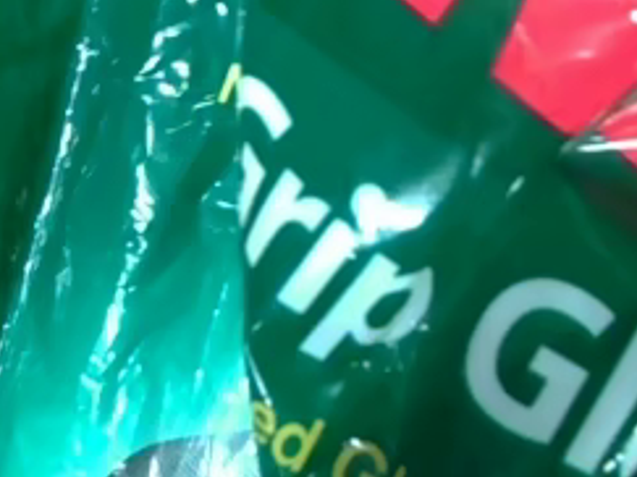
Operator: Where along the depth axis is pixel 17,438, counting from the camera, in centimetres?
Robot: Approximately 15.0 centimetres.
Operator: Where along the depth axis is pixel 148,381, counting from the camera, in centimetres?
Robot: Approximately 14.5 centimetres.
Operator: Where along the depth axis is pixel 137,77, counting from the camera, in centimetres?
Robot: Approximately 14.4 centimetres.
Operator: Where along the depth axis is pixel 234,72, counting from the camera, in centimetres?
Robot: Approximately 14.2 centimetres.
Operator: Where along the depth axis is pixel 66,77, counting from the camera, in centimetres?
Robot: Approximately 14.5 centimetres.
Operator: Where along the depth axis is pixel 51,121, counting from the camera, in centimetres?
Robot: Approximately 14.6 centimetres.
